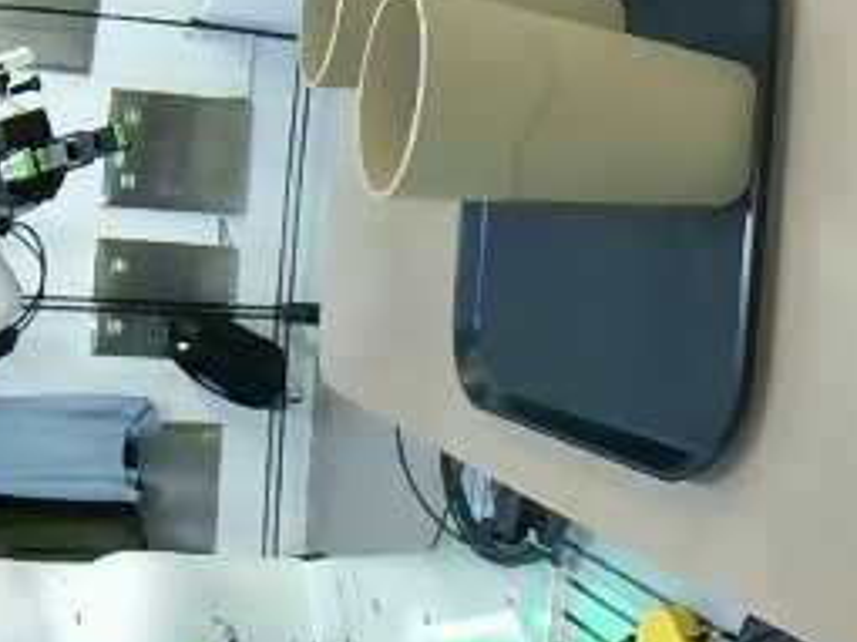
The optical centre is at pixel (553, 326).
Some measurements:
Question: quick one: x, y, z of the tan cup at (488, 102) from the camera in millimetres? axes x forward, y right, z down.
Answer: [446, -26, -85]

